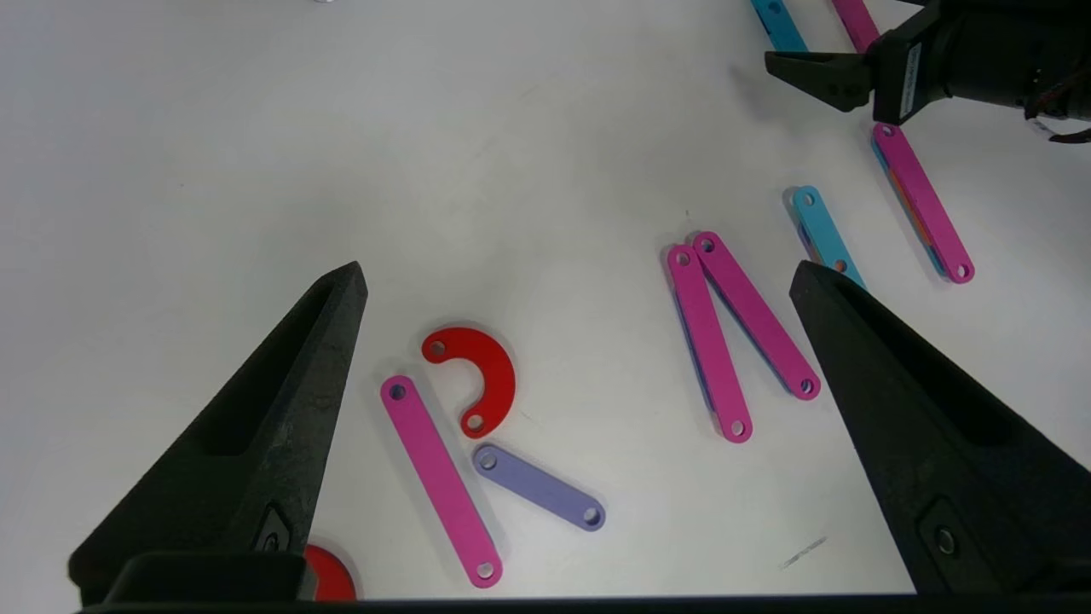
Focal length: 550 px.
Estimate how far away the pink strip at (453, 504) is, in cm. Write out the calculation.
Real span ≈ 13.2 cm
Opposite edges: (391, 378), (493, 584)
Span in pixels = √((493 − 391)² + (584 − 378)²) = 230 px
Distance from the camera = focal length × real span / span in pixels = 550 × 13.2 / 230 = 31.6 cm
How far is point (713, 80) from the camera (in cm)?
38.7
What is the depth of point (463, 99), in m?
0.358
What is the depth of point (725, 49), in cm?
39.2
